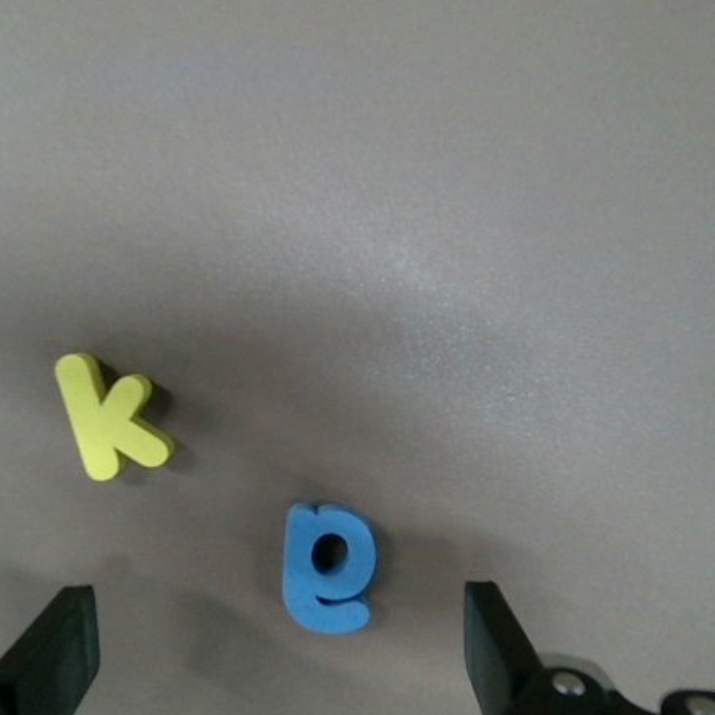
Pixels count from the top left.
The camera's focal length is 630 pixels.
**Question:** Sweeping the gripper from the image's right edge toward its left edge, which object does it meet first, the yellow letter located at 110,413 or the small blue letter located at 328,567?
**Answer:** The small blue letter.

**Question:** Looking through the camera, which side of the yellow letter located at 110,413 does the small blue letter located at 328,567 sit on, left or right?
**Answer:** Right.

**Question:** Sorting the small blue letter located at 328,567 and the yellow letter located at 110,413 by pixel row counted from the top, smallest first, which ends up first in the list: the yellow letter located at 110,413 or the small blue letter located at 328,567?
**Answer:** The yellow letter.

